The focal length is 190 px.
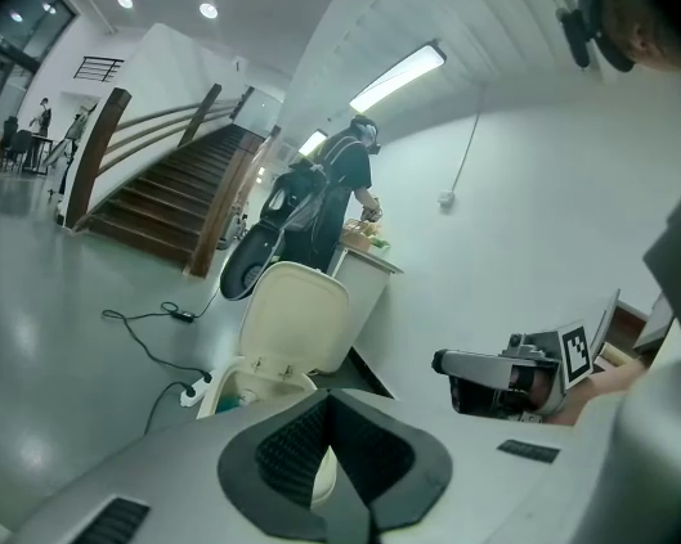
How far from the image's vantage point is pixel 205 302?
1.209 m

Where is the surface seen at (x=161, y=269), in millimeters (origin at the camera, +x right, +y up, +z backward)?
(-1497, 55, -1278)

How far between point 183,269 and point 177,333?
0.994 metres

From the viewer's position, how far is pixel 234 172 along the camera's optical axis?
1.434 m

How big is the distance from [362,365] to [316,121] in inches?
147.68

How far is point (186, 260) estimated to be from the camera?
62.53 inches

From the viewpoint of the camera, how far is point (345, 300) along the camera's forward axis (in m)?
0.384

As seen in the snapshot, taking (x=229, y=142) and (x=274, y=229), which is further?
(x=229, y=142)

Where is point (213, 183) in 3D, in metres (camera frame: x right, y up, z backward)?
(-1.856, 1.358, -2.458)

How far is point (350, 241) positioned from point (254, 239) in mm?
564

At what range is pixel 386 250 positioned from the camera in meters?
1.619

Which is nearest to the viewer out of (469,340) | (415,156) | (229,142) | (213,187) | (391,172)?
(469,340)

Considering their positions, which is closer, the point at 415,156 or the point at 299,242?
the point at 299,242

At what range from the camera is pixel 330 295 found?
1.232ft

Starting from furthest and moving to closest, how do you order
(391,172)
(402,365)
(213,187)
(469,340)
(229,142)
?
(229,142) > (213,187) > (391,172) > (402,365) > (469,340)

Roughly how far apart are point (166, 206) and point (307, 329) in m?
2.481

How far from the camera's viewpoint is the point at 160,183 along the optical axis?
71.69 inches

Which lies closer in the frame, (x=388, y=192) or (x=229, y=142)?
(x=388, y=192)

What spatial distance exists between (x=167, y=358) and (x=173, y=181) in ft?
8.371

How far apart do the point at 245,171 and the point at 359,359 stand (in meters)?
1.824

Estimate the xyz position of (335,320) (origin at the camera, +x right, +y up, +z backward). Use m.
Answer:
(-0.010, -0.101, -0.391)

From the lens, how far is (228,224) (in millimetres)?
2735

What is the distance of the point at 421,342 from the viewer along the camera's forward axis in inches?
42.44
